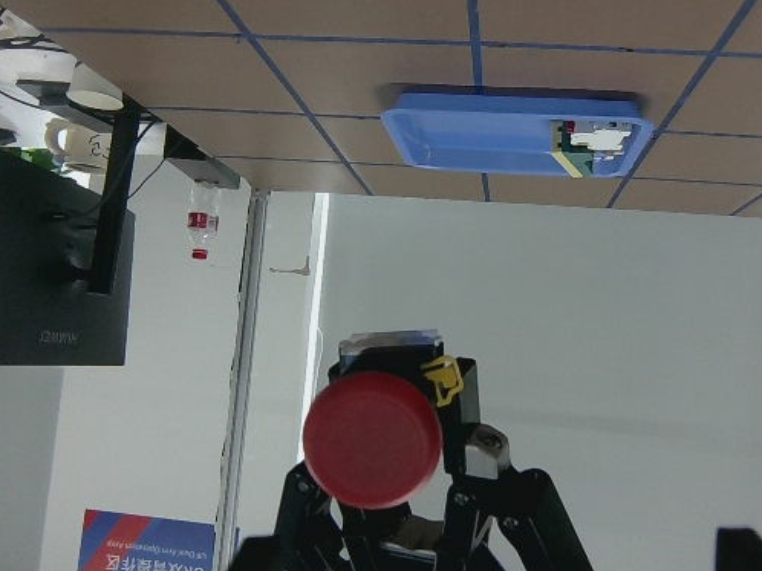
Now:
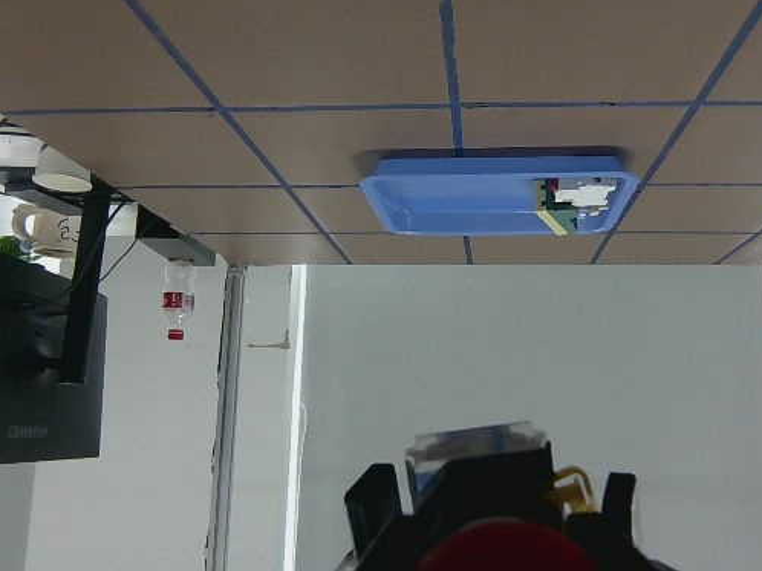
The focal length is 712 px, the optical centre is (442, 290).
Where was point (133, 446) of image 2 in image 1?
[157, 359]
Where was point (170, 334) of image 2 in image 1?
[194, 253]
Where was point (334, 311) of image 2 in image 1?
[354, 241]
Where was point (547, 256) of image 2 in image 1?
[562, 198]
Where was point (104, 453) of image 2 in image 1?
[129, 363]
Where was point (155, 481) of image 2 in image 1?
[176, 394]
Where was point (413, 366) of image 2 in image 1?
[429, 299]
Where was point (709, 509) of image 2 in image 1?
[708, 454]
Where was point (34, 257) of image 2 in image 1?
[65, 171]
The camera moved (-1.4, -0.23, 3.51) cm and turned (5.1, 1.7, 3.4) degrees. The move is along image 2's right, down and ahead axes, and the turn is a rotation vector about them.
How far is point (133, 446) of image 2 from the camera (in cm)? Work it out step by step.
Same point in image 1: (157, 359)
Lens distortion: small
Corrected for the turn = (157, 359) rotated by (-5.1, -1.7, -3.4) degrees = (135, 443)
Shift in y = 443 − 446 = -3 px, too small to triangulate
Depth ≈ 259.8 cm
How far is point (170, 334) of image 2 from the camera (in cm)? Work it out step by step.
Same point in image 1: (194, 253)
Lens distortion: small
Corrected for the turn = (194, 253) rotated by (-5.1, -1.7, -3.4) degrees = (170, 332)
Shift in y = 332 − 334 = -2 px, too small to triangulate
Depth ≈ 145.7 cm
